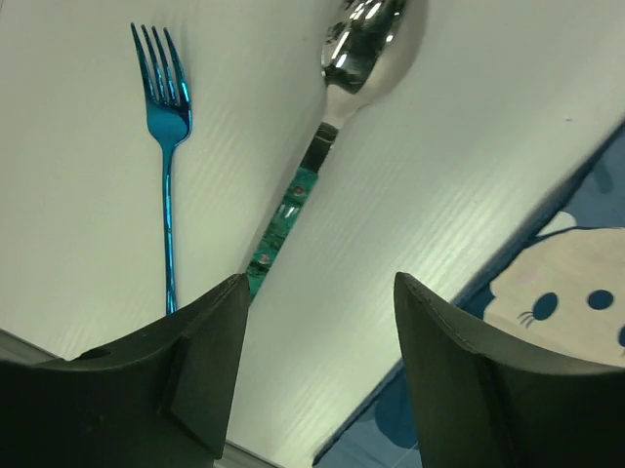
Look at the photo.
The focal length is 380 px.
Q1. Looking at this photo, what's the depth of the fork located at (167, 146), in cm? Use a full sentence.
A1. The distance from the camera to the fork located at (167, 146) is 20.4 centimetres.

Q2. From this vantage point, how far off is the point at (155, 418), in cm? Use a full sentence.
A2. The camera is separated from the point at (155, 418) by 6.8 centimetres.

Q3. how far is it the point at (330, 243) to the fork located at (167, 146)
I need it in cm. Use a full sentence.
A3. distance from the point at (330, 243) to the fork located at (167, 146) is roughly 10.4 centimetres

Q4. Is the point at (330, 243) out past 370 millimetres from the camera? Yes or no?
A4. No

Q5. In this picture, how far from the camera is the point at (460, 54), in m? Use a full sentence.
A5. The estimated depth of the point at (460, 54) from the camera is 0.179 metres.

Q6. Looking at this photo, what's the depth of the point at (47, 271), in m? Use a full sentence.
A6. From the viewpoint of this photo, the point at (47, 271) is 0.240 metres away.

